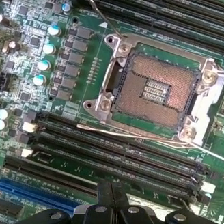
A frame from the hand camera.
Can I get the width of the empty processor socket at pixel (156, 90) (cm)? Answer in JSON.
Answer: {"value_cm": 5.8}
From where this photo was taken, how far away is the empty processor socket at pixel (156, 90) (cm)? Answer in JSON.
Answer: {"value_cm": 21.7}
